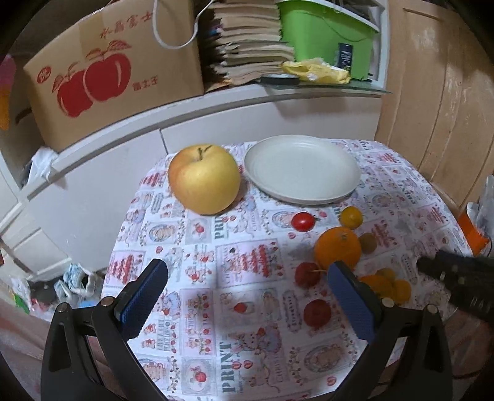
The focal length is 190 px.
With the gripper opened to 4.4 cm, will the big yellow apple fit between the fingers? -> No.
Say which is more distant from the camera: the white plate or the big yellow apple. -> The white plate.
